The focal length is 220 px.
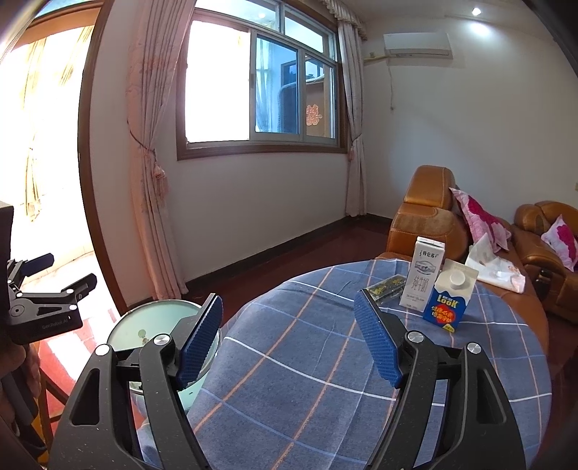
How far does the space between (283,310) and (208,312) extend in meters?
0.292

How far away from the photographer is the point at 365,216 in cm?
267.7

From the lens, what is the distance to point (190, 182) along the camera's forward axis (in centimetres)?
119.5

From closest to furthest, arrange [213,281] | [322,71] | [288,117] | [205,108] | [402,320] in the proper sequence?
[402,320]
[205,108]
[213,281]
[288,117]
[322,71]

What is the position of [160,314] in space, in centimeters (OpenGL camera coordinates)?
(-26.1, -16.1, -39.4)

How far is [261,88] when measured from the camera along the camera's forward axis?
4.740 feet

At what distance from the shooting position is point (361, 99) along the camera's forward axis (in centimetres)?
210.4

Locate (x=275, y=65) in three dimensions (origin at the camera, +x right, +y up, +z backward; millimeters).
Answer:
(-87, 1437, -1461)

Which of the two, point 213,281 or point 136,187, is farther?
point 213,281

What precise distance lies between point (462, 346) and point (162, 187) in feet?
3.985

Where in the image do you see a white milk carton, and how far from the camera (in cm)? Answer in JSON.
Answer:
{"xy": [423, 275], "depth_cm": 33.3}

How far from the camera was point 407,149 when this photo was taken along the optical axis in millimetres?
2126

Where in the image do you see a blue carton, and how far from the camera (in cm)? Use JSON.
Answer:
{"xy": [452, 300], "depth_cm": 28.5}

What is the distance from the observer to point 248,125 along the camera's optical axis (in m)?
1.440

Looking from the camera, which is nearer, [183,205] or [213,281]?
[183,205]

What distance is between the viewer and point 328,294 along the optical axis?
16.18 inches

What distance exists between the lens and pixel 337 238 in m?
2.313

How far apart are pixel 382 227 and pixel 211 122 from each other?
85.92 inches

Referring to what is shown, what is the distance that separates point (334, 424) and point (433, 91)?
9.373 ft

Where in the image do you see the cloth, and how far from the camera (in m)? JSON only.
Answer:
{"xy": [307, 362], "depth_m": 0.272}

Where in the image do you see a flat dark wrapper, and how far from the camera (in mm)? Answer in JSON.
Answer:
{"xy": [385, 286], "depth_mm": 409}

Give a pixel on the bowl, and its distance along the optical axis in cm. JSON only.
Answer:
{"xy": [145, 325], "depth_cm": 37.1}
